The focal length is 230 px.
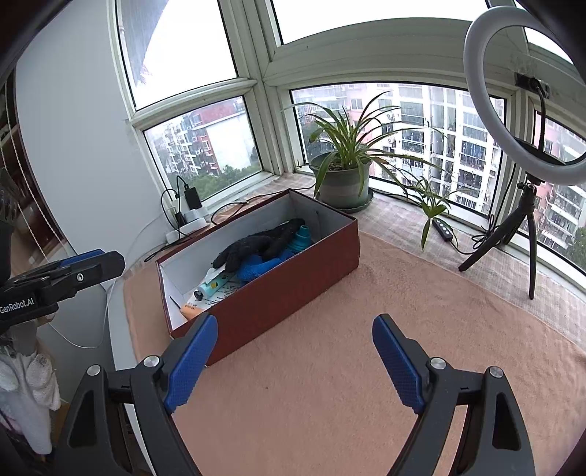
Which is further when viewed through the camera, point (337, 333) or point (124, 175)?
point (124, 175)

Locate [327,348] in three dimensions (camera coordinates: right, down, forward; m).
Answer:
(0.047, 0.131, 0.294)

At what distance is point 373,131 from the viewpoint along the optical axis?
18.72 inches

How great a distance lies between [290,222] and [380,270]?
0.632 feet

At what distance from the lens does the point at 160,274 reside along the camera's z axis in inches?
13.22

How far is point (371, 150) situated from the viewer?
0.45 m

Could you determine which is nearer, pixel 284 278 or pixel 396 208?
pixel 284 278

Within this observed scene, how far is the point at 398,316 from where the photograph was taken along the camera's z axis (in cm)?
30.4

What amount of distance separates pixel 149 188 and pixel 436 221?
728mm

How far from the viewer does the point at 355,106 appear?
1.630ft

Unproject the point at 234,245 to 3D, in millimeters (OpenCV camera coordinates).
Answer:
(-93, -14, 349)

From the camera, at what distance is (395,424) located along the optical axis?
192 mm

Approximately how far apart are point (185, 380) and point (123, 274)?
0.65 m

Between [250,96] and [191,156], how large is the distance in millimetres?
282

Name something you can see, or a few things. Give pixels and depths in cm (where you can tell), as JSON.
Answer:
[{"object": "orange pack", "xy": [192, 312]}, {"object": "blue cloth", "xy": [256, 269]}, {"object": "tripod", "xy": [526, 204]}, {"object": "black fuzzy glove", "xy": [256, 243], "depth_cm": 34.9}, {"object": "small teal bottle", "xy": [214, 285], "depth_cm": 34.2}, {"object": "dark red box", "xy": [293, 285], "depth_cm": 31.6}]

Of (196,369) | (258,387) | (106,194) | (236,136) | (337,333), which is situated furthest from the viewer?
(236,136)

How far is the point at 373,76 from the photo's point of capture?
1.231ft

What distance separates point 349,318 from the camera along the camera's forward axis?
12.74 inches
